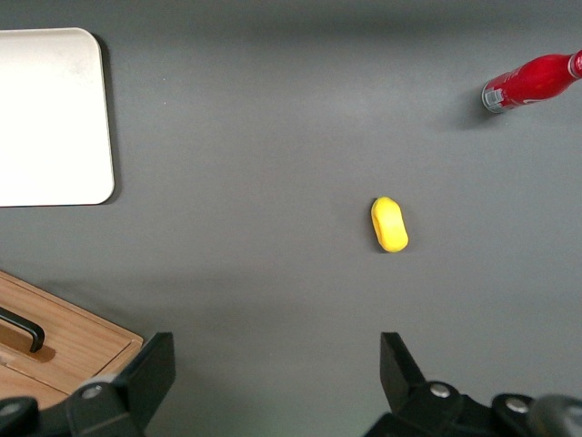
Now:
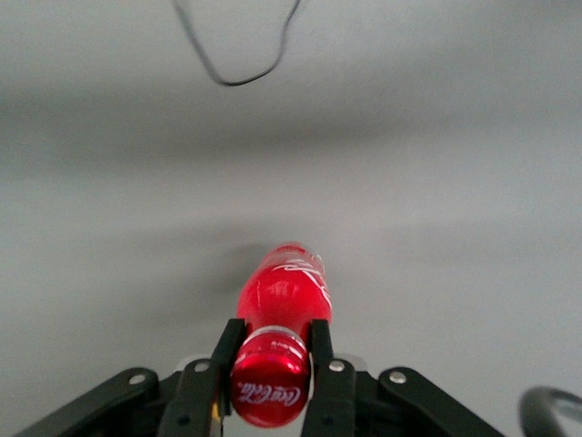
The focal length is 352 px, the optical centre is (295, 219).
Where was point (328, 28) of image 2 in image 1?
out of view
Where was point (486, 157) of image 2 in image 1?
out of view
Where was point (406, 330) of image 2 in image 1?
[511, 199]
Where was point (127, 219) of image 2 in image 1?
[297, 80]
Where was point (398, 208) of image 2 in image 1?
hidden
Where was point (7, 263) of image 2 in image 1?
[197, 108]
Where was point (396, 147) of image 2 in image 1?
[521, 38]
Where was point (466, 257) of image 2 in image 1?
[570, 139]
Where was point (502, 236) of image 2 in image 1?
out of view
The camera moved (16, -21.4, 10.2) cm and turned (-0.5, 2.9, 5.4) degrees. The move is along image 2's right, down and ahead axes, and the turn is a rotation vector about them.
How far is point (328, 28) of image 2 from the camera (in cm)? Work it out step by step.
Same point in image 1: out of view, so can't triangulate
Depth ≈ 40.1 cm
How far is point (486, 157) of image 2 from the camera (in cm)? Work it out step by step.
Same point in image 1: out of view, so can't triangulate
Depth ≈ 43.0 cm
